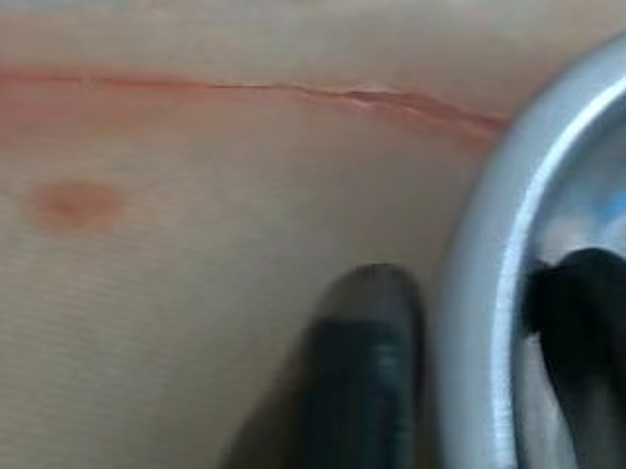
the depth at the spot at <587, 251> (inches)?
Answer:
4
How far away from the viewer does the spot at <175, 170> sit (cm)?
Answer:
13
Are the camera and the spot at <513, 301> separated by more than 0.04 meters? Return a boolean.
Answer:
true
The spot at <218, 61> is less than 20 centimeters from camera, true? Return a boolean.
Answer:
true
